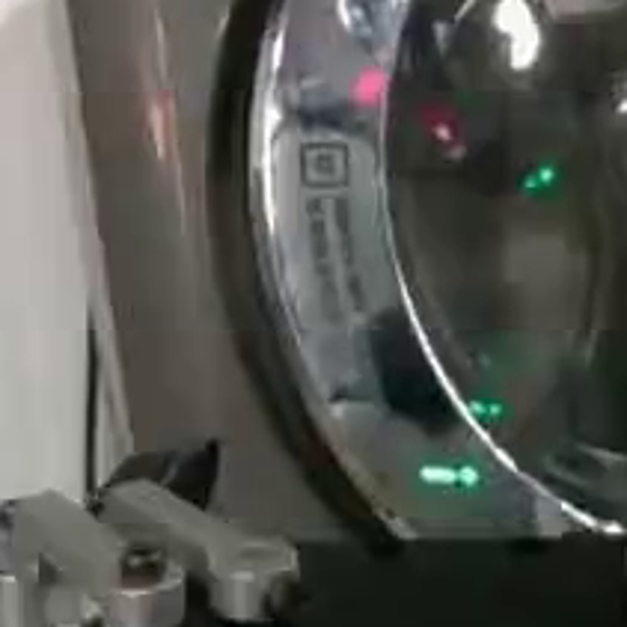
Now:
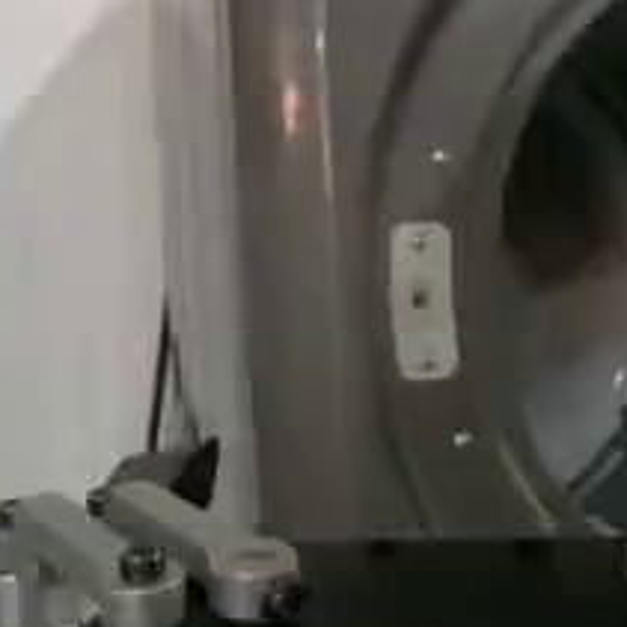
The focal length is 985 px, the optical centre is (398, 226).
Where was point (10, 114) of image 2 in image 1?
out of view
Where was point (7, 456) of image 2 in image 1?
out of view
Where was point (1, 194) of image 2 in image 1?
out of view
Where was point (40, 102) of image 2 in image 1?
out of view
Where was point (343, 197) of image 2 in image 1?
[192, 147]
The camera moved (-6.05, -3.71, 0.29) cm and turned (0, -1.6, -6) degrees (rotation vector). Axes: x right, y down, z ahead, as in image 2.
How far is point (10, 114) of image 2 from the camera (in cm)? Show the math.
Match in image 1: out of view, so can't triangulate
Depth ≈ 121.4 cm
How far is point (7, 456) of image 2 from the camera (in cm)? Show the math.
Match in image 1: out of view, so can't triangulate
Depth ≈ 115.7 cm
